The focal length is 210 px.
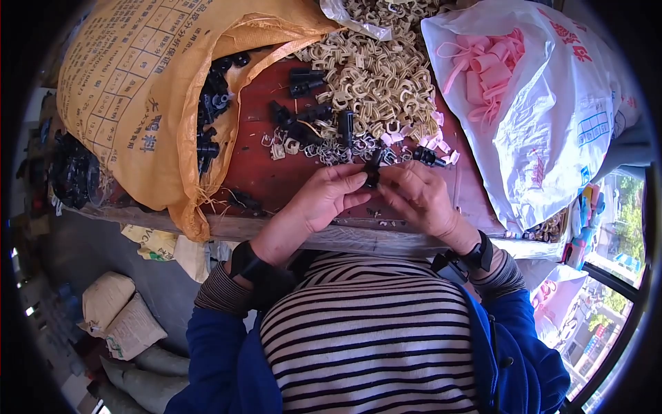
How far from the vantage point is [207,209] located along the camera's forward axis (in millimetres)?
306

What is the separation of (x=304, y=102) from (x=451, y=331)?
0.355m

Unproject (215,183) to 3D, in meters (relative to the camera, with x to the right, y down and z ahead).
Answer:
(-0.197, -0.052, 0.309)

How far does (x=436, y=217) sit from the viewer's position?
9.00 inches

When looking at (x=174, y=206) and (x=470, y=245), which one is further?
(x=174, y=206)

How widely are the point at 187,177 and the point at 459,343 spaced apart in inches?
14.34

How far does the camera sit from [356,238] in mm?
323

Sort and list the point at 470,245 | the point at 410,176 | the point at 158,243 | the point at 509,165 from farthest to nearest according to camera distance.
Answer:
the point at 158,243 > the point at 509,165 > the point at 470,245 > the point at 410,176

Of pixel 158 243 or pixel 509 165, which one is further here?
pixel 158 243

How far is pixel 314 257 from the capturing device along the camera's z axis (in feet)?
1.156

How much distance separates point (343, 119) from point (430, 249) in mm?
249

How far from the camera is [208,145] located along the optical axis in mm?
280

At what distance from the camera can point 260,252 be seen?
0.254 metres

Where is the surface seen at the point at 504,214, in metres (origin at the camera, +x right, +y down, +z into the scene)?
(0.345, -0.001, 0.331)

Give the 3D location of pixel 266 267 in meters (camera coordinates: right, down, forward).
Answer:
(-0.083, 0.064, 0.245)

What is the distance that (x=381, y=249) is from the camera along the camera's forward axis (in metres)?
0.327

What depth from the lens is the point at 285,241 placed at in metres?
0.262

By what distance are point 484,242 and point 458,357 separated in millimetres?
176

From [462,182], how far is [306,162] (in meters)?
0.271

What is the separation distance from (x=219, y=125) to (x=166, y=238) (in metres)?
0.958

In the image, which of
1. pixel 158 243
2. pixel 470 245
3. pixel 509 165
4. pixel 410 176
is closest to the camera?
pixel 410 176

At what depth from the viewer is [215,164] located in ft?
1.021

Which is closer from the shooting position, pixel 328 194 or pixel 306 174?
pixel 328 194
